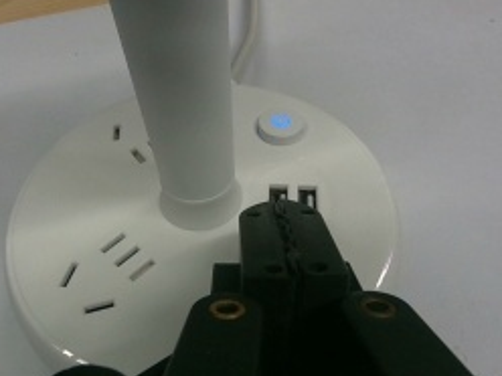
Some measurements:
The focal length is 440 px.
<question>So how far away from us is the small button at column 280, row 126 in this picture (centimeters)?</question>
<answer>14.6</answer>
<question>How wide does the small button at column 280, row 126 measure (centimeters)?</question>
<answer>1.5</answer>
